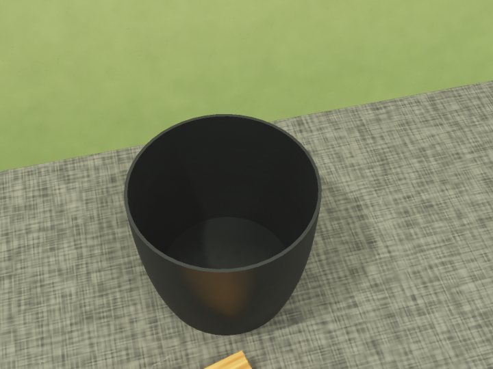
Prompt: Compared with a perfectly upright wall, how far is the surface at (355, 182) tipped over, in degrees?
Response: 90

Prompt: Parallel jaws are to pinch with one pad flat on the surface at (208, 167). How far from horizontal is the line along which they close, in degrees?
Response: 5

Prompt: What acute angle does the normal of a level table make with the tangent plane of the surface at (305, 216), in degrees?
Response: 5

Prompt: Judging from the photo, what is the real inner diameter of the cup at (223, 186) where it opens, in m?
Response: 0.09

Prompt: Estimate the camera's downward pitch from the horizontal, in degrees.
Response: 53

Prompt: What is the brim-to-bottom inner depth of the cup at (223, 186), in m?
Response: 0.08

